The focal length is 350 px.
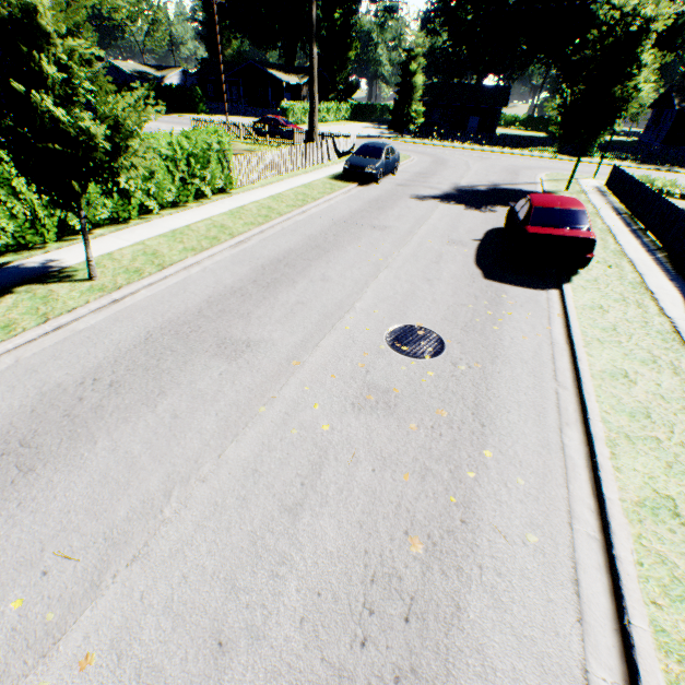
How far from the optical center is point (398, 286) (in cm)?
853

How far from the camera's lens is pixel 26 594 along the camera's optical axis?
310cm

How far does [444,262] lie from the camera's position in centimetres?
997

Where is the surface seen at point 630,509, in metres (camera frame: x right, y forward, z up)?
(3.29, 3.98, -1.91)

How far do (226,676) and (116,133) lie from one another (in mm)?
8565

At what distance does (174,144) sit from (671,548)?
14.9 meters

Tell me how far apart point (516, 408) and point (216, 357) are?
4893 millimetres

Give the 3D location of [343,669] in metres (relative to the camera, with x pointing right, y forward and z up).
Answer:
(0.01, 2.82, -2.64)

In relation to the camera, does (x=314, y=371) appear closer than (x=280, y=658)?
No

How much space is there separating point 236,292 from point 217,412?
3649 millimetres

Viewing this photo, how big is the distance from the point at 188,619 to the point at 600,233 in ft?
52.8

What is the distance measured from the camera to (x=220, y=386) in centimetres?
537

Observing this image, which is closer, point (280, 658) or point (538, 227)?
point (280, 658)

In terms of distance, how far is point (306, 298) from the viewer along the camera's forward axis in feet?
25.5

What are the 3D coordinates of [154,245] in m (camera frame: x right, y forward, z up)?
(-5.11, 9.52, 2.65)

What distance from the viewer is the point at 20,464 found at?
412cm

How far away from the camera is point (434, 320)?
289 inches

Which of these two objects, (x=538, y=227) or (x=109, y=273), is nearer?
(x=109, y=273)

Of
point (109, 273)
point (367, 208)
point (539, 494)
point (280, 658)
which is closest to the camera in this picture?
point (280, 658)

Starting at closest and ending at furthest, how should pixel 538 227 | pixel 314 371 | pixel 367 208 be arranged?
pixel 314 371 → pixel 538 227 → pixel 367 208

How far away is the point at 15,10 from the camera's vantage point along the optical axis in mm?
5420

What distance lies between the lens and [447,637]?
3027 mm

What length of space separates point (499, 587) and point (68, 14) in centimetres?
999
